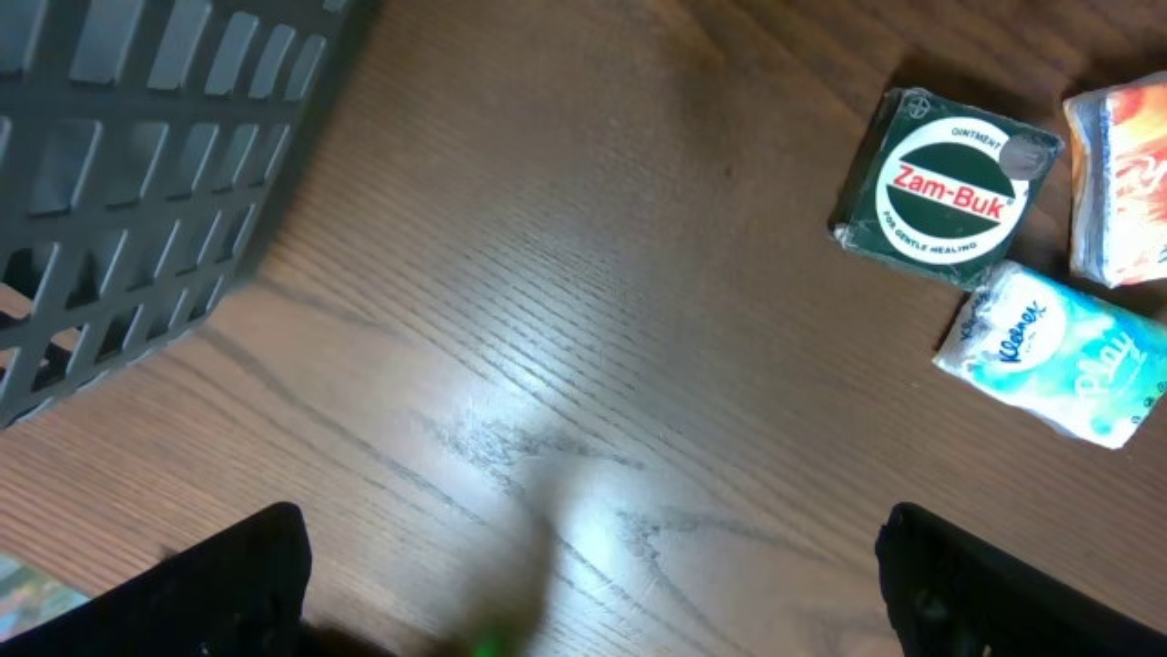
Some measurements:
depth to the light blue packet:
233 mm
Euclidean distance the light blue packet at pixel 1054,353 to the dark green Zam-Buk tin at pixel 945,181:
82 mm
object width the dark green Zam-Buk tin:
65 mm
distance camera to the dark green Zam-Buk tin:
228 mm
